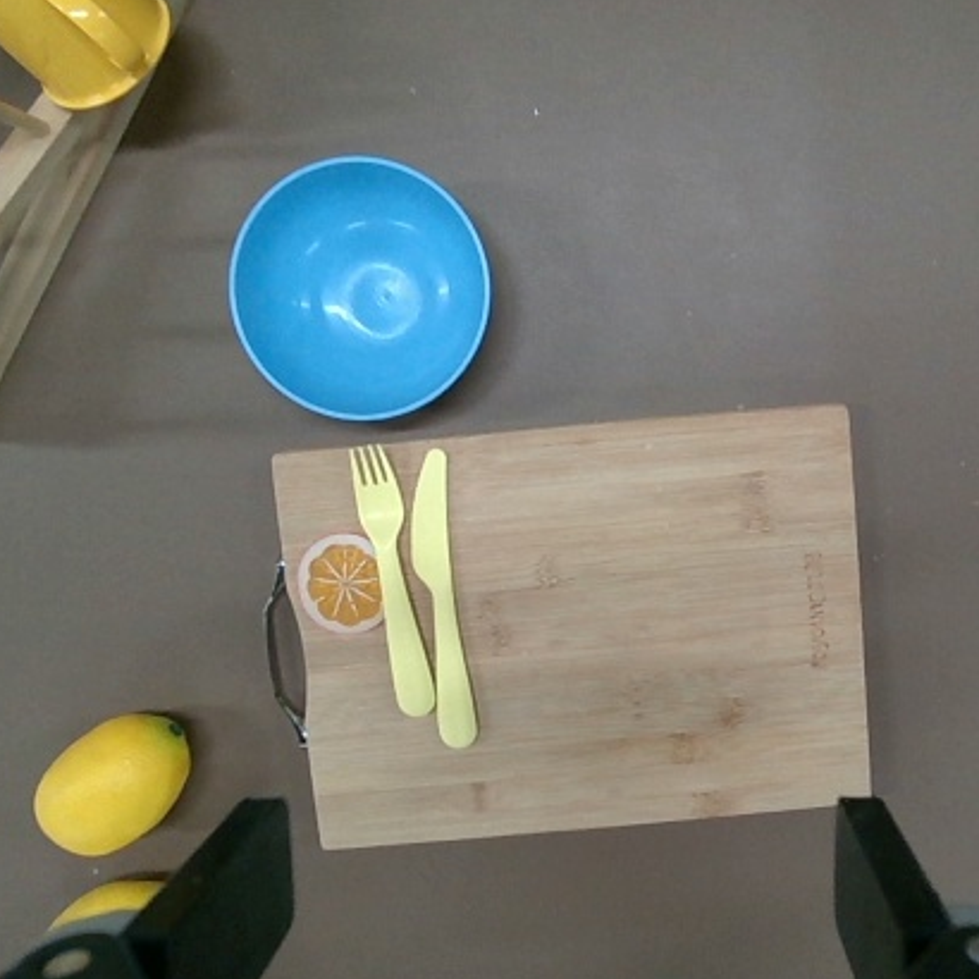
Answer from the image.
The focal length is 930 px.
For the orange near 337,571, the width is 4.6 centimetres.
The range from the camera to the orange near 337,571 is 52.7 centimetres.
